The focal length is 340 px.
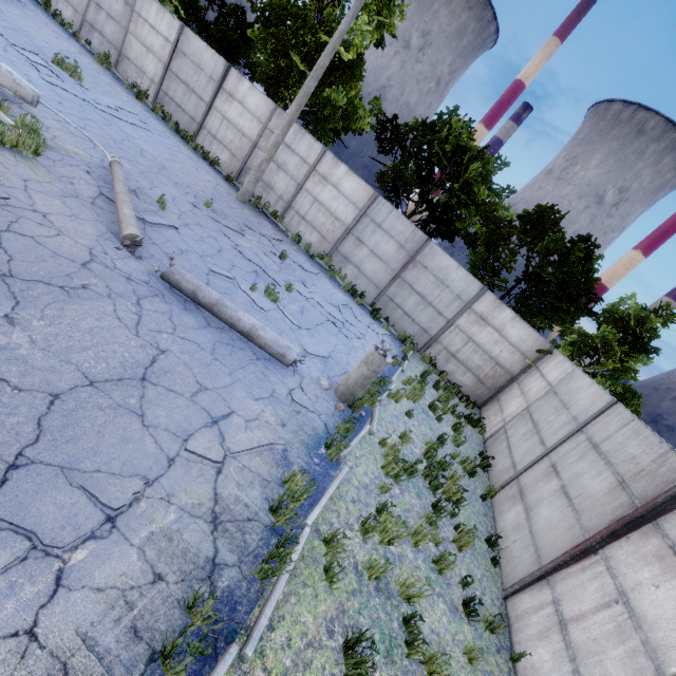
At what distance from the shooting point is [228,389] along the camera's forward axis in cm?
548

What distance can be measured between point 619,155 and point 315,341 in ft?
273

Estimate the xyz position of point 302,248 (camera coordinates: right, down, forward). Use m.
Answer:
(-1.55, -3.90, 14.77)

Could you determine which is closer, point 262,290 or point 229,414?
point 229,414

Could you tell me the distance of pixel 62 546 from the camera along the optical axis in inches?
110

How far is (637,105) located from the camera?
60938 millimetres

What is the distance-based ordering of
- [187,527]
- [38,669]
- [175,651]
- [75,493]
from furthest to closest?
[187,527]
[75,493]
[175,651]
[38,669]

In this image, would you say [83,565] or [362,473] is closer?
[83,565]

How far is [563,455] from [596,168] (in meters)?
80.8

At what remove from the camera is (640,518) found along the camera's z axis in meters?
5.04

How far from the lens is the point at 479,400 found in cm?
1402

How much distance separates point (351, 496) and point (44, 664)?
12.7ft

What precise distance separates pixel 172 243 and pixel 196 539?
6499mm

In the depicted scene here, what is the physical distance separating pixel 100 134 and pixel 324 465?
11.2 metres

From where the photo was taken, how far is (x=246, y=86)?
579 inches

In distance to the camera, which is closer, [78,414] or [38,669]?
[38,669]

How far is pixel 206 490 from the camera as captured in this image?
399 centimetres

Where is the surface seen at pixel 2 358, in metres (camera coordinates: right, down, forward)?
(-3.59, 0.22, 3.62)

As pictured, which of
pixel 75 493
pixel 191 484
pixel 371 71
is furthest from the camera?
pixel 371 71

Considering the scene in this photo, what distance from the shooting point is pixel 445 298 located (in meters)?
13.7

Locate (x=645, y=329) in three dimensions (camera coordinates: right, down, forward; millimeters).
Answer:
(10810, -315, 11867)

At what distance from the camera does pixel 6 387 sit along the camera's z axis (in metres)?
3.44

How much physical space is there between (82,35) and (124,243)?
19260 millimetres
